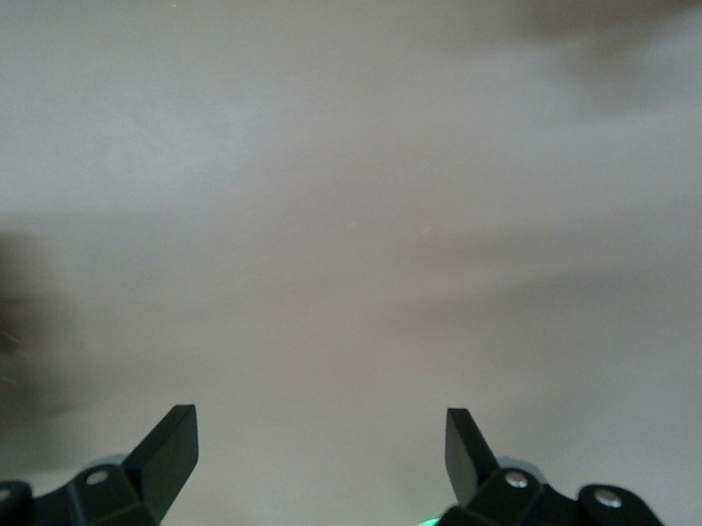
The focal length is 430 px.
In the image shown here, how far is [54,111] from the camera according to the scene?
0.519m

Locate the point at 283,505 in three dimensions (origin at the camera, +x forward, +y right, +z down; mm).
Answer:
(647, -108, 370)

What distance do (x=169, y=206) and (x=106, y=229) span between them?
90 millimetres

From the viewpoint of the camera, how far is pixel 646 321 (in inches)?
22.96

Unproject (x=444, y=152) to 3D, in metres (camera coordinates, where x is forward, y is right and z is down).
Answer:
(0.533, 0.114, -0.141)

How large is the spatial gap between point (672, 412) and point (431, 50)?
612mm

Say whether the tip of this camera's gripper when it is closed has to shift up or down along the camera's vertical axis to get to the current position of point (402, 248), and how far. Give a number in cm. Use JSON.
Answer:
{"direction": "up", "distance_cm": 8.1}

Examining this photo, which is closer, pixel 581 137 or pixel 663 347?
pixel 581 137

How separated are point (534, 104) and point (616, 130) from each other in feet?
0.364

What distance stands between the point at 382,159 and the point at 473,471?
0.460 meters

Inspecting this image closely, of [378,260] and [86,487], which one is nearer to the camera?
[86,487]

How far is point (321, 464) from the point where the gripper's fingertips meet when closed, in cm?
52.6

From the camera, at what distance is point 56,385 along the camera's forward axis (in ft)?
1.971

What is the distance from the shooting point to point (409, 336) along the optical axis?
1.926 feet

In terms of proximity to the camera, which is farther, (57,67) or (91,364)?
(91,364)

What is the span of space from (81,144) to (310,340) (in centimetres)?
38.6

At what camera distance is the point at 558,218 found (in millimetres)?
551

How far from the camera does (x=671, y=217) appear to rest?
0.551 m

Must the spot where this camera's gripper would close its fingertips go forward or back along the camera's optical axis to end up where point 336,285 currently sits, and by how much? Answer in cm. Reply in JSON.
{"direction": "forward", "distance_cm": 40.7}

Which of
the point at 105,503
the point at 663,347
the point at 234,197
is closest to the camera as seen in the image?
the point at 105,503

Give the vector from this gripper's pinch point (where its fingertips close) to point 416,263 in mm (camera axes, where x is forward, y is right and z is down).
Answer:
(401, 94, -61)

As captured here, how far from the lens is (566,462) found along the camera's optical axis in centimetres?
63.3

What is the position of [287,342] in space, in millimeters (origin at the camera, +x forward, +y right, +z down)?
(588, -91, 108)

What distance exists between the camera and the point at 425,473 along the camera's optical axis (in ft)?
2.087

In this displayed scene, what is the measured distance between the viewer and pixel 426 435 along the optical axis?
2.039 feet

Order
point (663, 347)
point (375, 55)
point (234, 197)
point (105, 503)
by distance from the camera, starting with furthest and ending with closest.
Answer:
point (663, 347) > point (234, 197) > point (375, 55) > point (105, 503)

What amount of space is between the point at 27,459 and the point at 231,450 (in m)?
0.305
